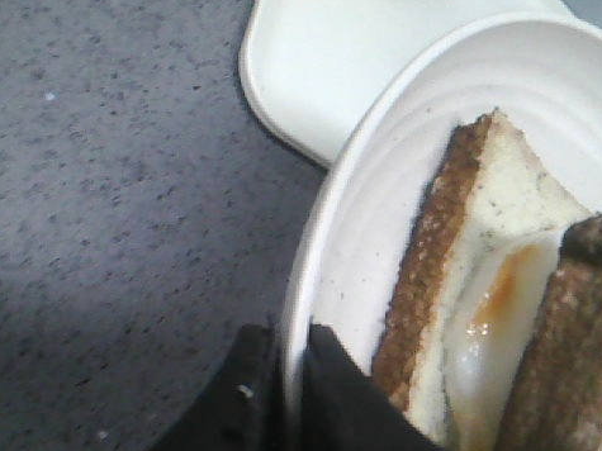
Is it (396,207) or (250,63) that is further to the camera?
(250,63)

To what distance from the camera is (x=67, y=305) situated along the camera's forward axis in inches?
8.08

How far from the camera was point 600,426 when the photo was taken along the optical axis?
0.12 metres

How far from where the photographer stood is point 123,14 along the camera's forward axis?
255 millimetres

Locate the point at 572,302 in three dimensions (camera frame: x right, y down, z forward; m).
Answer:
(0.059, 0.017, 0.137)

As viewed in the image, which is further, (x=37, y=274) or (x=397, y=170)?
(x=37, y=274)

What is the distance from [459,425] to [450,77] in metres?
0.09

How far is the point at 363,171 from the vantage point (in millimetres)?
154

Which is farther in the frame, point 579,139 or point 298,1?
point 298,1

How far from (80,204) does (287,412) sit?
0.14m

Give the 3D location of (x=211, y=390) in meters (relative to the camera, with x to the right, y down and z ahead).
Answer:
(-0.014, 0.025, 0.094)

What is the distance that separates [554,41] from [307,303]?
0.366 ft

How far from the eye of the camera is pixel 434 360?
15.3 centimetres

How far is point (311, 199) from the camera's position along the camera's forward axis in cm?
29.4

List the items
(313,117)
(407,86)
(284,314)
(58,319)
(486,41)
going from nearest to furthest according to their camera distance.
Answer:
(284,314), (407,86), (486,41), (58,319), (313,117)

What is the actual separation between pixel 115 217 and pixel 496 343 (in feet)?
0.46

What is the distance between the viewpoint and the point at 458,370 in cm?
15.1

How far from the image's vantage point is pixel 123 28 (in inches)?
9.96

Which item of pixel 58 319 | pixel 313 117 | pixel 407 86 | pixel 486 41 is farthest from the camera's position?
pixel 313 117

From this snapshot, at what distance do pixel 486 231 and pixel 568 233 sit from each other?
0.080ft

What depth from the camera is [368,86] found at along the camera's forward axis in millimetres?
345

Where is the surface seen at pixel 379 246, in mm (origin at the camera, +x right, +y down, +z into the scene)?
(21, 6, 164)

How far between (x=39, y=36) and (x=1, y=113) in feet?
0.12
